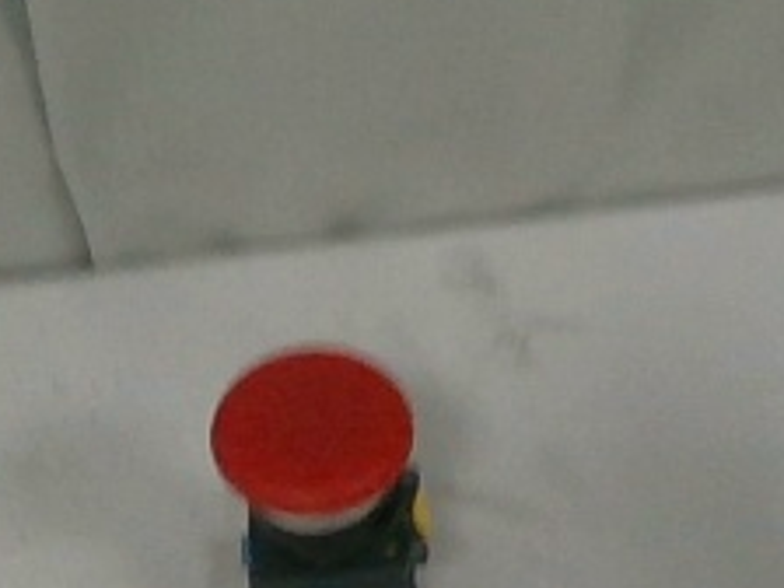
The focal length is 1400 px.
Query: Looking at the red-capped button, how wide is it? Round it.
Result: around 4cm
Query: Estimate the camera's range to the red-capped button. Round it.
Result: around 26cm
